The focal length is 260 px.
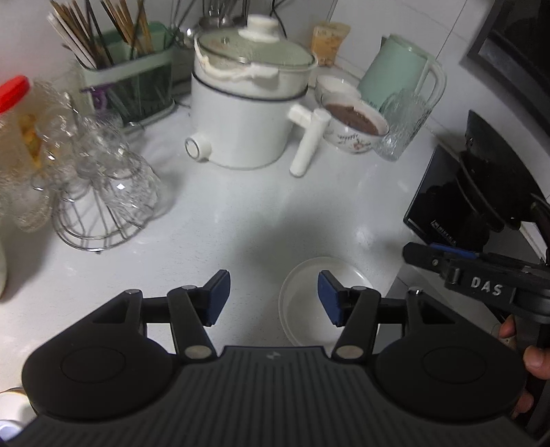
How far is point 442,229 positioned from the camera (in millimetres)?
422

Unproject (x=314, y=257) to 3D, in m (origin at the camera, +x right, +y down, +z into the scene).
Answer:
(0.052, 0.053, 0.333)

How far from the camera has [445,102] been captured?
0.641 meters

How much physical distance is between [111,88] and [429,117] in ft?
2.886

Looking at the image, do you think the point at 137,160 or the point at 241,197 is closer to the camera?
the point at 137,160

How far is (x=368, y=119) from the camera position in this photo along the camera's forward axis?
19.82 inches

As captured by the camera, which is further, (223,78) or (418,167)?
(418,167)

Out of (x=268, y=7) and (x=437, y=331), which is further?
(x=268, y=7)

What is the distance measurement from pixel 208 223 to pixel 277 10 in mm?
606

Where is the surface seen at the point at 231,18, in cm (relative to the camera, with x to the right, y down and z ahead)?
(-7.6, -35.2, 35.2)

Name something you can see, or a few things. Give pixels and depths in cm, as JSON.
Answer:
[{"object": "white plate", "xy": [303, 309], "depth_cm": 28.6}]

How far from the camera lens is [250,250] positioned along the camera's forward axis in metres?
0.316

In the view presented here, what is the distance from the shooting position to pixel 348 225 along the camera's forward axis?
0.380 meters

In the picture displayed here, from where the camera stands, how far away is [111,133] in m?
0.199

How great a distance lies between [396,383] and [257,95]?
30.0 centimetres

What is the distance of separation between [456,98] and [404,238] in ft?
1.927

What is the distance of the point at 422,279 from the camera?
1.172 ft

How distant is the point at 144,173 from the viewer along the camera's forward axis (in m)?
0.243
